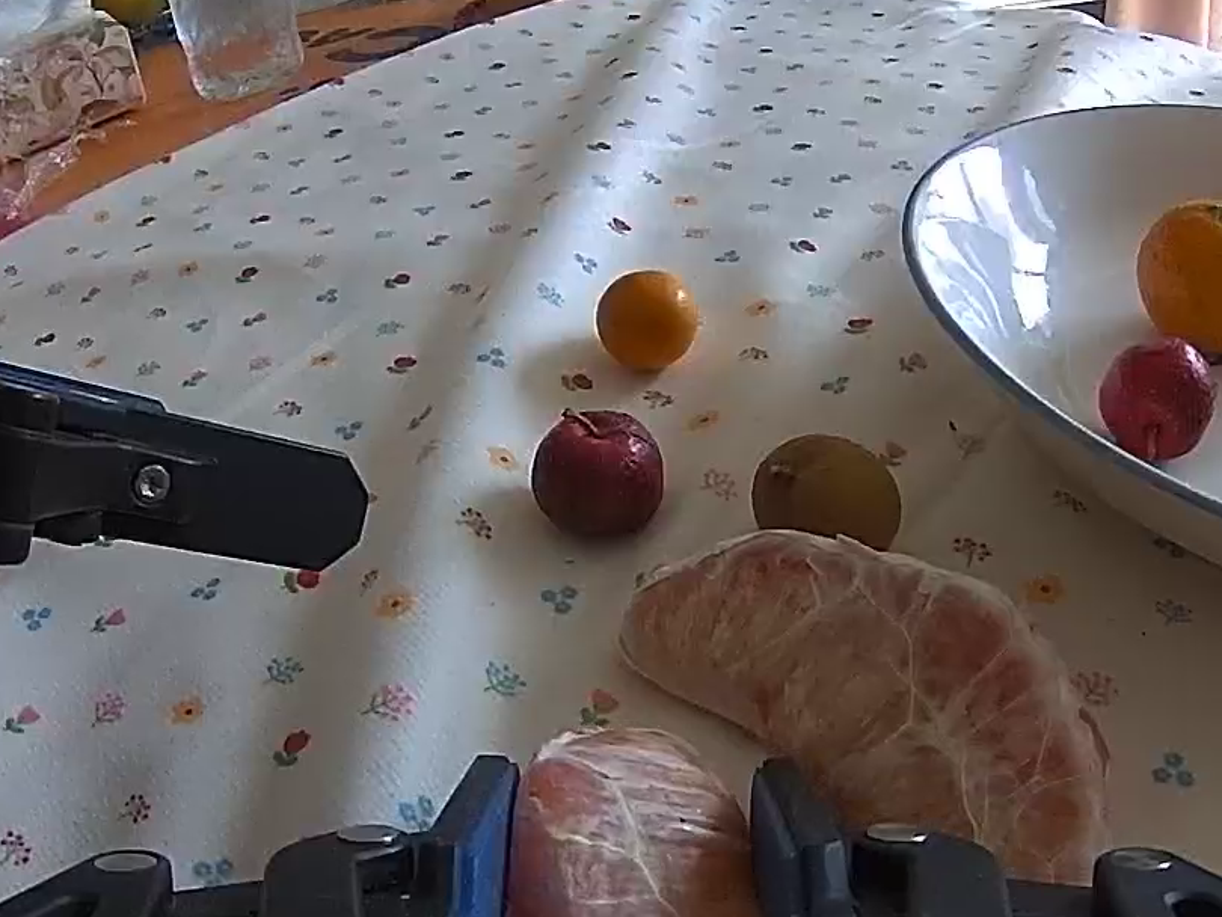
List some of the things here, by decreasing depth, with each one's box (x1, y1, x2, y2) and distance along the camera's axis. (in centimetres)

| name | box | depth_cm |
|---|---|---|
| brown round fruit | [596, 270, 700, 373] | 26.4 |
| red round fruit | [531, 412, 664, 537] | 21.7 |
| red round fruit | [1098, 338, 1217, 463] | 20.8 |
| brown round fruit | [751, 434, 902, 551] | 20.0 |

